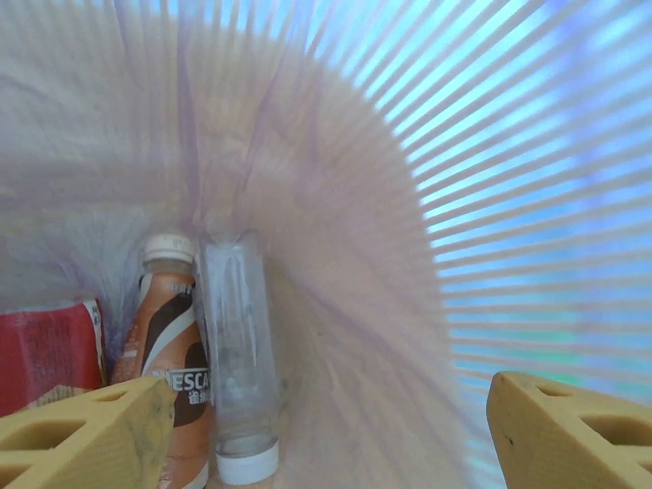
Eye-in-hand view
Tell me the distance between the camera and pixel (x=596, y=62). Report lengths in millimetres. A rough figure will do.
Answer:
103
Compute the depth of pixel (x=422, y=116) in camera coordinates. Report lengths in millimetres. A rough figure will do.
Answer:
150
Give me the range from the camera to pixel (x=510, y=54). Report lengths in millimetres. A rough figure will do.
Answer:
116
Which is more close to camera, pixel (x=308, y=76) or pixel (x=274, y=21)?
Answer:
pixel (x=274, y=21)
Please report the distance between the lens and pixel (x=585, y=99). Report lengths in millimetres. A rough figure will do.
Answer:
108
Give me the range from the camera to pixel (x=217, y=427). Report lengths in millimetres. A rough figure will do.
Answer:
256
